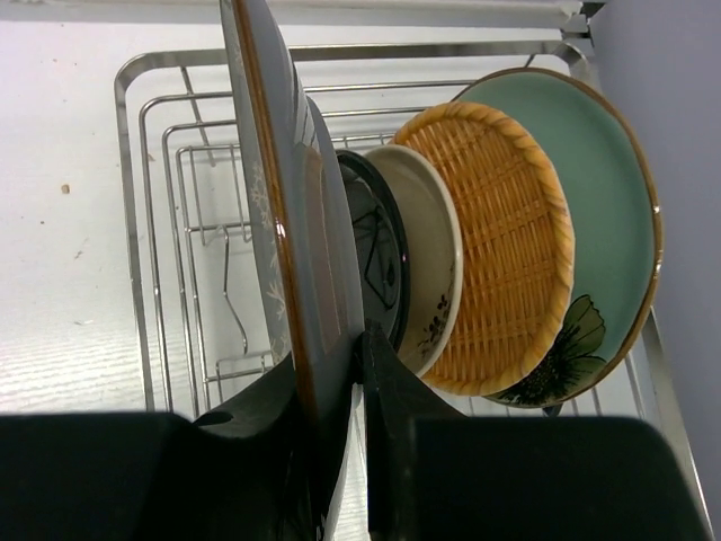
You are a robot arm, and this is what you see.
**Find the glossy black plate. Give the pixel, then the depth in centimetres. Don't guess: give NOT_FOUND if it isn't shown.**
(377, 248), 23.6 cm

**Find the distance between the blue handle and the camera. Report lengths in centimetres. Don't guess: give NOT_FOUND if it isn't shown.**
NOT_FOUND

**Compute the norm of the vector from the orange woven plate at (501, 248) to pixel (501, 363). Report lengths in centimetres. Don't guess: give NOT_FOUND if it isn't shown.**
6.2 cm

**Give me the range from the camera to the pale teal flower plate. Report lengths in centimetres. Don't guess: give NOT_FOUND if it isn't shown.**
20.7 cm

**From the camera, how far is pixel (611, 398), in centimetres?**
39.1 cm

